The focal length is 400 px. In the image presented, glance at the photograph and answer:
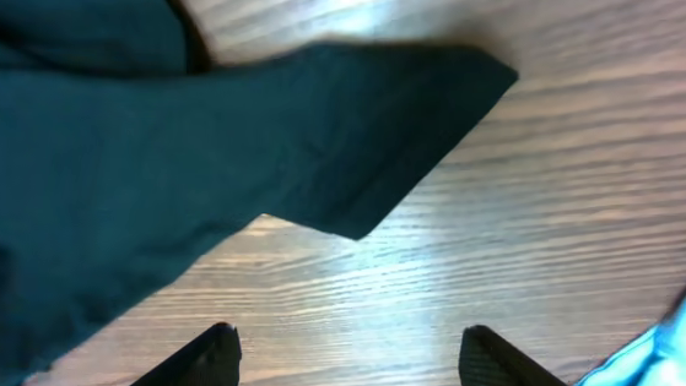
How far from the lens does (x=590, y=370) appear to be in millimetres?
228

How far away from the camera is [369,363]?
258 mm

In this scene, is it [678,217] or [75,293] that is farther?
[75,293]

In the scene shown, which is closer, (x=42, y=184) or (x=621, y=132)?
(x=621, y=132)

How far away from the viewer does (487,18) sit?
158 millimetres

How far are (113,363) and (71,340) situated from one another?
0.035m

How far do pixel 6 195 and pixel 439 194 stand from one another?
259mm

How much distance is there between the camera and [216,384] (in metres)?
0.080

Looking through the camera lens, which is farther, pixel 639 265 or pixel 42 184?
pixel 42 184

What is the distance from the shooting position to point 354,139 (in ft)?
0.626

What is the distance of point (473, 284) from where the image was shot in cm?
21.6

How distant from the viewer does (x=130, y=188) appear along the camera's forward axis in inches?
8.87

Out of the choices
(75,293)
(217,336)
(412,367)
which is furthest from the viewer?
(75,293)

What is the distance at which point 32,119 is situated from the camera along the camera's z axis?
217 millimetres

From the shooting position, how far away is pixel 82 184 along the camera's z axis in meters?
0.232

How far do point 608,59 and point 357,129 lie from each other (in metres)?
0.106

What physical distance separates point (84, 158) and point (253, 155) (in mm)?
102

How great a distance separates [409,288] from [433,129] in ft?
0.309

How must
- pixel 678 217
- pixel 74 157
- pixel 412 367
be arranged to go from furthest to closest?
pixel 412 367 → pixel 74 157 → pixel 678 217

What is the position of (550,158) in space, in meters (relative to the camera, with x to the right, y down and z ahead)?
(0.094, -0.016, 0.178)

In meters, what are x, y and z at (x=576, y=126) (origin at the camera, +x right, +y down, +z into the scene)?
(0.101, -0.029, 0.170)

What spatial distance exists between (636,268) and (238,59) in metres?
0.218

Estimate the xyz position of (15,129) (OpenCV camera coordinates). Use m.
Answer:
(-0.182, -0.035, 0.222)
